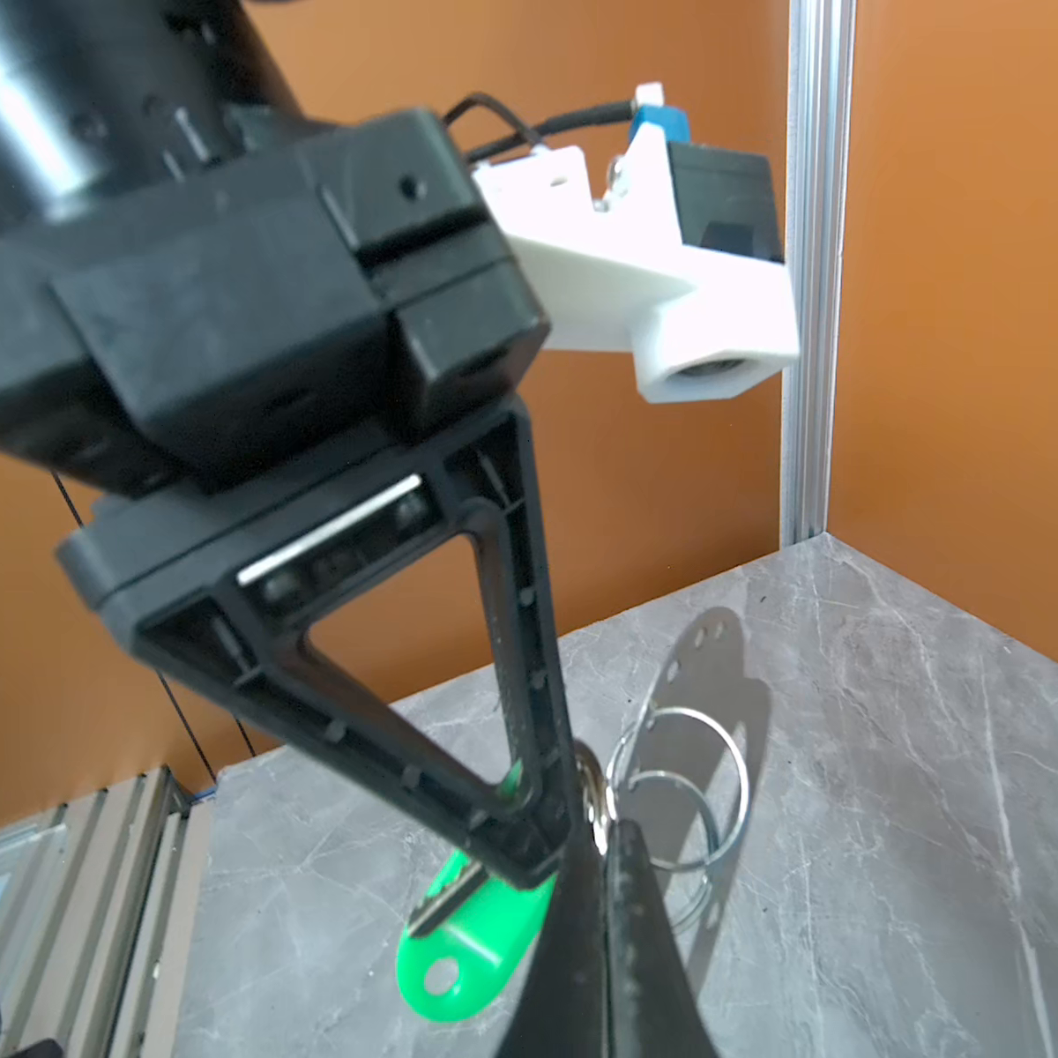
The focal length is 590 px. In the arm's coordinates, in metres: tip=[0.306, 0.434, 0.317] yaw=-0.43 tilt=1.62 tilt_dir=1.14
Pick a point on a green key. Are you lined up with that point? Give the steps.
Green key: pixel (465, 953)
Where the gripper would land if it went straight down: below the picture
Gap right in the picture ≈ -0.026 m
Gap up in the picture ≈ 0.002 m
Picture right, in the arm's axes = (cos(yaw), sin(yaw)) = (cos(-0.43), sin(-0.43)) = (0.909, -0.417)
Picture up, in the arm's axes = (-sin(yaw), cos(yaw)) = (0.417, 0.909)
Move = gap right × picture right + gap up × picture up = -0.026 × (0.909, -0.417) + 0.002 × (0.417, 0.909) = (-0.023, 0.013) m
Target = tip + move = (0.306, 0.434) + (-0.023, 0.013) = (0.283, 0.447) m
Distance to move = √((-0.023)² + 0.013²) = 0.026 m
Lined up (within 0.02 m)? 0.026 ≥ 0.02, so no
